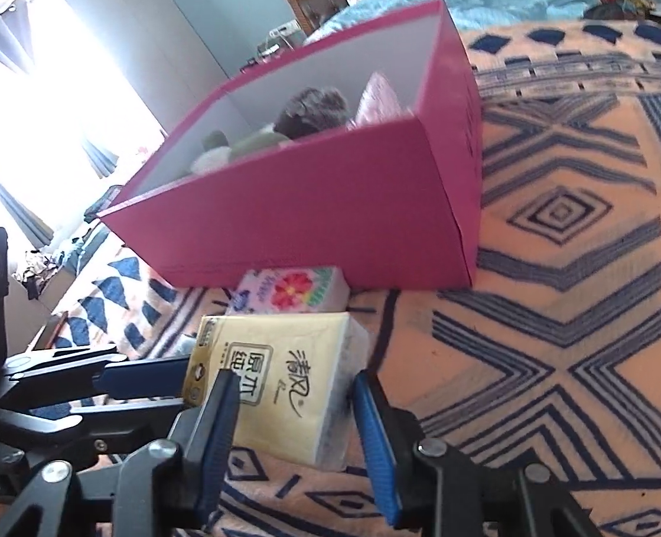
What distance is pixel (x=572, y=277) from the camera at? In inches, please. 6.4 in
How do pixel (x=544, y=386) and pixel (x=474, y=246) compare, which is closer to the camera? Pixel (x=544, y=386)
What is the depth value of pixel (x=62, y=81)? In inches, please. 70.1 in
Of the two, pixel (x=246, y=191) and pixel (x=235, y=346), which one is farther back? Pixel (x=246, y=191)
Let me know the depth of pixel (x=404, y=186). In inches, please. 5.9 in
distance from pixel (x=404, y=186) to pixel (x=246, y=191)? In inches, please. 3.3 in
